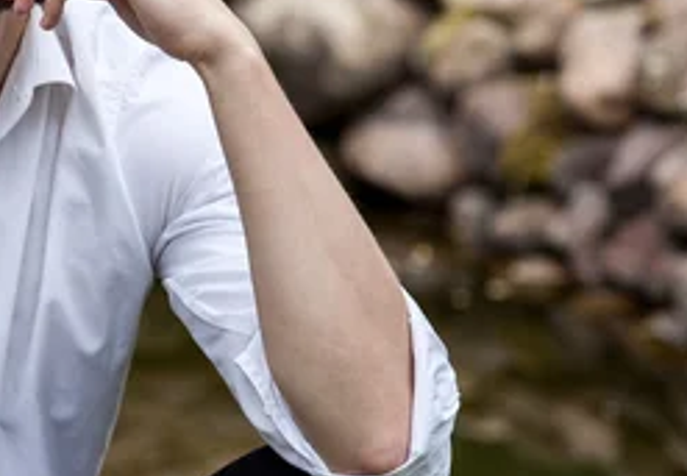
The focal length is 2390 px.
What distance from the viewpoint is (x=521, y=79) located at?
18.5 ft

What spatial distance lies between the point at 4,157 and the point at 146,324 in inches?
106

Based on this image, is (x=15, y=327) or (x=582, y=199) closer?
(x=15, y=327)

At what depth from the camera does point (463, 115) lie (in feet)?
18.5

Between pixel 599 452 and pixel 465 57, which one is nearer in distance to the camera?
pixel 599 452

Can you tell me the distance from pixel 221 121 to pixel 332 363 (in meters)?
0.23

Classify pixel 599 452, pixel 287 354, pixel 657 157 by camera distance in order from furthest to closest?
pixel 657 157 > pixel 599 452 > pixel 287 354

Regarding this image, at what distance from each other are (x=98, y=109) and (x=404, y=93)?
3.55 meters

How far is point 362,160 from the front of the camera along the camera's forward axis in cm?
566

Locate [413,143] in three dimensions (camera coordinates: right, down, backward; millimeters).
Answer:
(164, -223, -5639)

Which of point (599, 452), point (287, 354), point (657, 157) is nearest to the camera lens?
point (287, 354)

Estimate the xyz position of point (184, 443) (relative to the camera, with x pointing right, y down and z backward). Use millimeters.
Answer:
(-282, 366, -4235)

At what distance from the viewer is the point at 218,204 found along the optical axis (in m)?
2.24

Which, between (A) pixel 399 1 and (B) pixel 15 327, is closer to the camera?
(B) pixel 15 327

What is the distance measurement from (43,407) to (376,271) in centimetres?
36

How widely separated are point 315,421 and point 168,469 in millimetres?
2089

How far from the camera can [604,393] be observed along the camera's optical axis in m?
4.61

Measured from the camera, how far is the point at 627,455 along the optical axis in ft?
14.1

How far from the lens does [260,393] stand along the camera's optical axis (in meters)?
2.12

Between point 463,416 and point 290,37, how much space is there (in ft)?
5.03

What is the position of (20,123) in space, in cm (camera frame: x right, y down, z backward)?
(-30, -11, -222)

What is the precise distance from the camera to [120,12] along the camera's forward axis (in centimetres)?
222

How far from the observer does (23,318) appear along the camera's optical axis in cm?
222
